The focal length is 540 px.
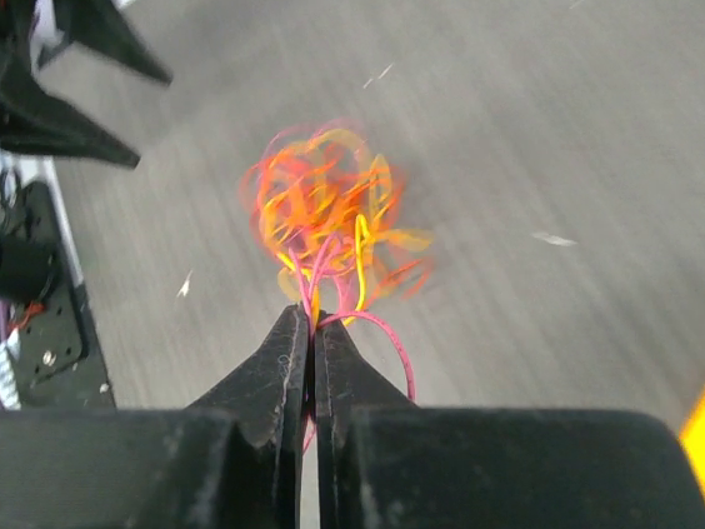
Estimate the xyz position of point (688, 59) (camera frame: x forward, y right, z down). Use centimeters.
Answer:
(36.4, 22.0, -13.5)

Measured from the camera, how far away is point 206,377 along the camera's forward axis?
1.423 feet

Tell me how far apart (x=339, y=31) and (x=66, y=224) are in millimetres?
321

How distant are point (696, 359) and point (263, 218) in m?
0.32

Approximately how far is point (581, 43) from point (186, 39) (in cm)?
35.1

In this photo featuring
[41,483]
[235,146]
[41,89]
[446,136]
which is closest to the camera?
[41,483]

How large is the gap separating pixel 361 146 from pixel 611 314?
21.5cm

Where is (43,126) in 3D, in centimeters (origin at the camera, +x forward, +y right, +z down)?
(28.9, -17.2, -7.7)

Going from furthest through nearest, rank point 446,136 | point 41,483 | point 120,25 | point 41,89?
point 446,136
point 120,25
point 41,89
point 41,483

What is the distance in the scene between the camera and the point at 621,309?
348mm

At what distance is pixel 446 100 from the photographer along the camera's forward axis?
1.357 ft

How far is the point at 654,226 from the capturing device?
13.83 inches

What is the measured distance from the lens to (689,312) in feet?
1.10

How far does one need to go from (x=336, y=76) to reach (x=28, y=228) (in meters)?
0.34

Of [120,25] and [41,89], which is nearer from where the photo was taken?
[41,89]

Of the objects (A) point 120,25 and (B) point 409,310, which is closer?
(A) point 120,25

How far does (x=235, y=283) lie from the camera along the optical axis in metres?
0.44

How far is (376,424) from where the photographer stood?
0.04 m

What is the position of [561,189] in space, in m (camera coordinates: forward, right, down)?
(0.374, 0.141, -0.051)

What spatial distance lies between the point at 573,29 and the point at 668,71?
7.1 centimetres

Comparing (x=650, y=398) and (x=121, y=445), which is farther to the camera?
(x=650, y=398)

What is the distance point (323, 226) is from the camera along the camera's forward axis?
16.68 inches

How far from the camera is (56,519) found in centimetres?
3.0
